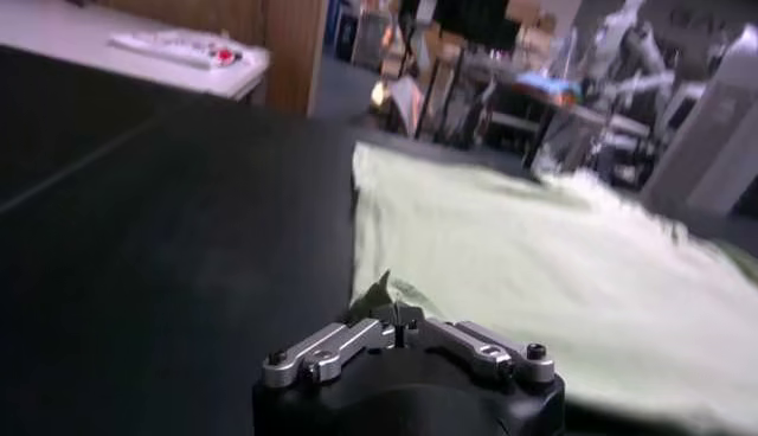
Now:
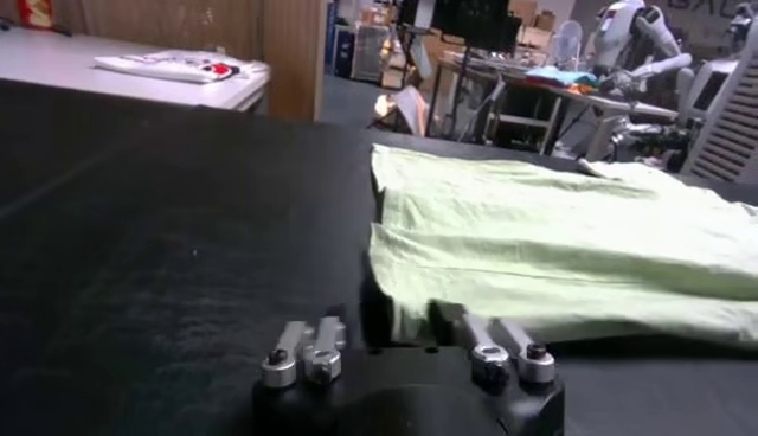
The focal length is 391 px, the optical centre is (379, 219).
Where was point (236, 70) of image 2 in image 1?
[238, 56]
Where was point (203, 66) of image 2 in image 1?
[208, 51]
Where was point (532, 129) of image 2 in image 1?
[520, 132]
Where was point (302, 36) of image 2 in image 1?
[303, 28]
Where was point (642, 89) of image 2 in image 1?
[628, 100]
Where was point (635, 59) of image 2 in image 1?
[627, 70]
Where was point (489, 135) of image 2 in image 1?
[481, 132]
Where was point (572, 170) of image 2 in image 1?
[524, 182]
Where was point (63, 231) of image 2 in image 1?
[104, 196]
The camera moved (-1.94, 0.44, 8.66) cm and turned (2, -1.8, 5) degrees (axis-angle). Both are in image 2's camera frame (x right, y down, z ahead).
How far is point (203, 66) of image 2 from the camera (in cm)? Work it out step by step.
Match in image 1: (208, 51)
Lens distortion: small
Corrected for the turn = (208, 51) rotated by (-2, 1.8, -5) degrees = (212, 84)
Parallax in y = 84 - 66 = 18 px
Pixels from centre = 84 - 219 = -135 px
Depth = (focal length * move down - pixels from centre * move ahead) / parallax = (391 * 0.44 - (-135) * 8.66) / 18 = (172.04 - (-1169.1)) / 18 = 1341.14 / 18 = 74.5 cm
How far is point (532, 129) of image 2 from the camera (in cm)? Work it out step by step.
Match in image 1: (520, 132)
Lens distortion: small
Corrected for the turn = (520, 132) rotated by (-2, 1.8, -5) degrees = (525, 133)
Parallax in x = 525 - 532 = -7 px, too small to triangulate
Depth ≈ 385.3 cm
